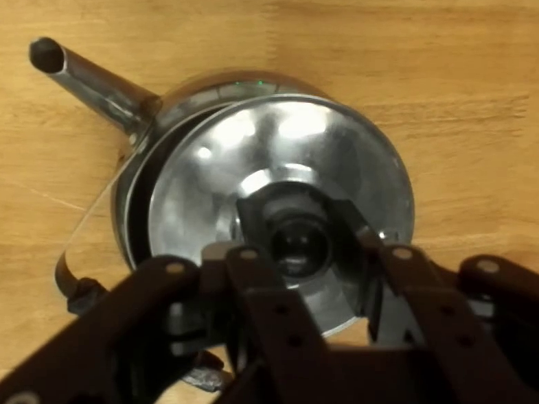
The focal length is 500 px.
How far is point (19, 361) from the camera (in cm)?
28.1
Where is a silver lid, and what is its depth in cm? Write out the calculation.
Location: (211, 169)
Opposite edges: (155, 186), (401, 162)
Apparent size = √((401 − 155)² + (186 − 162)²) = 247 px
Actual size ≈ 8.7 cm
Depth = focal length × actual size / apparent size = 500 × 8.7 / 247 = 17.6 cm
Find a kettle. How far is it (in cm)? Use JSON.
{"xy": [100, 91], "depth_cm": 18.3}
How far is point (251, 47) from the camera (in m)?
0.241
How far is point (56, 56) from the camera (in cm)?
17.1
